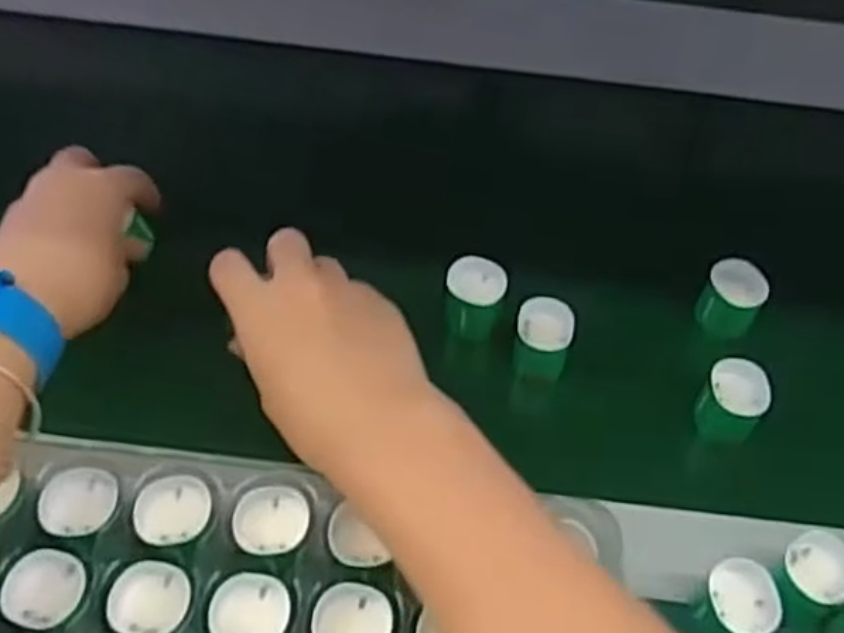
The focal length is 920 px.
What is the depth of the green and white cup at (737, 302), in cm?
49.1
